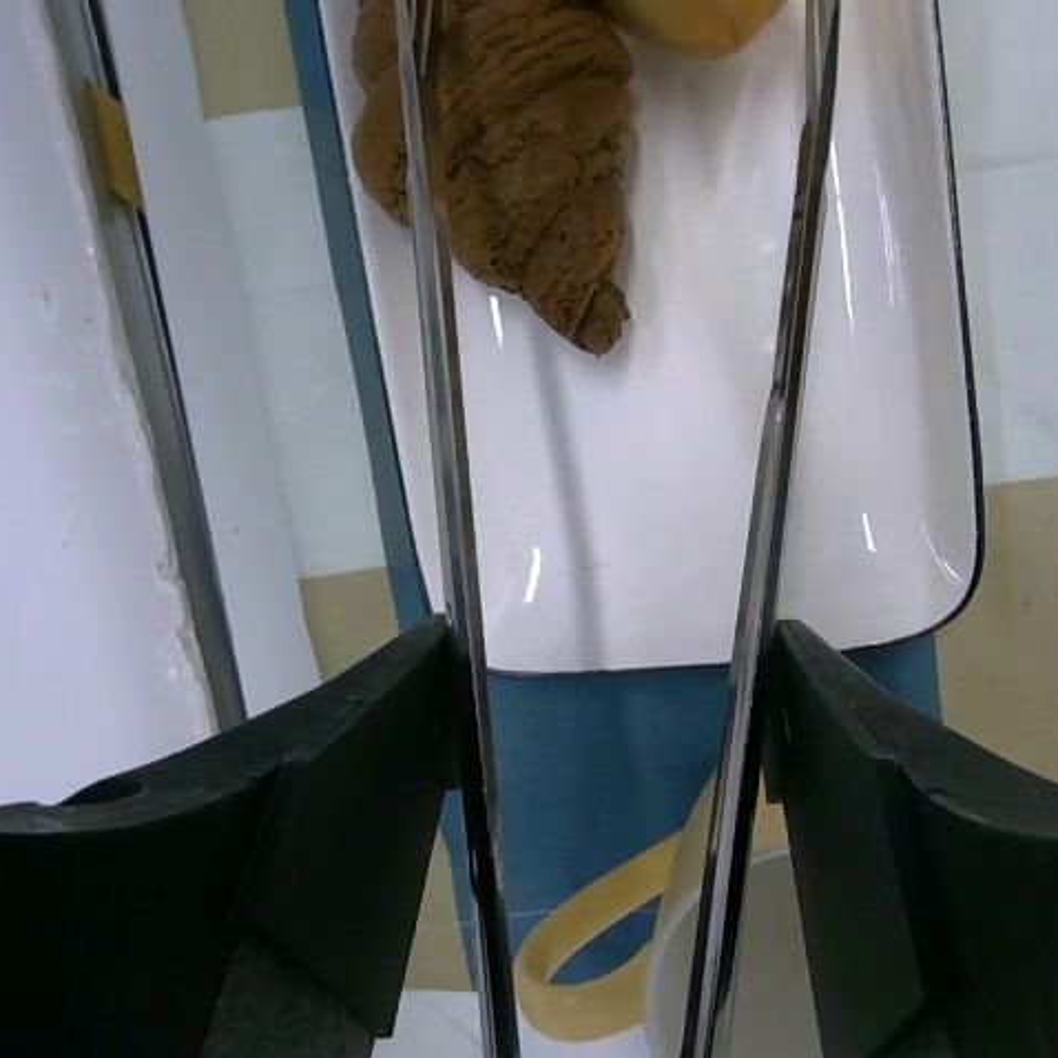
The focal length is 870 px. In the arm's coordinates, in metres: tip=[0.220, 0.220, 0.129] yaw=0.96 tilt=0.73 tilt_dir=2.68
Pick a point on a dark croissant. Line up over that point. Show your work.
Dark croissant: at (532, 94)
Where the gripper would land: (674, 541)
Offset right in the image ≈ -0.029 m
Offset up in the image ≈ 0.108 m
Image right, in the arm's axes = (cos(yaw), sin(yaw)) = (cos(0.96), sin(0.96)) = (0.574, 0.819)
Image up, in the arm's axes = (-sin(yaw), cos(yaw)) = (-0.819, 0.574)
Move = offset right * image right + offset up * image up = -0.029 * (0.574, 0.819) + 0.108 * (-0.819, 0.574) = (-0.105, 0.038) m
Goal = tip + move = (0.220, 0.220) + (-0.105, 0.038) = (0.115, 0.258) m
Length of the move = sqrt((-0.105)^2 + 0.038^2) = 0.112 m
Lined up before the move (within 0.02 m)? 0.112 >= 0.02, so no
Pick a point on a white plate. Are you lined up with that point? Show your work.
White plate: at (612, 463)
Where the gripper would land: (674, 541)
Offset right in the image ≈ -0.019 m
Offset up in the image ≈ 0.021 m
Image right, in the arm's axes = (cos(yaw), sin(yaw)) = (cos(0.96), sin(0.96)) = (0.574, 0.819)
Image up, in the arm's axes = (-sin(yaw), cos(yaw)) = (-0.819, 0.574)
Move = offset right * image right + offset up * image up = -0.019 * (0.574, 0.819) + 0.021 * (-0.819, 0.574) = (-0.028, -0.004) m
Goal = tip + move = (0.220, 0.220) + (-0.028, -0.004) = (0.192, 0.216) m
Length of the move = sqrt((-0.028)^2 + (-0.004)^2) = 0.028 m
Lined up (within 0.02 m)? 0.028 >= 0.02, so no
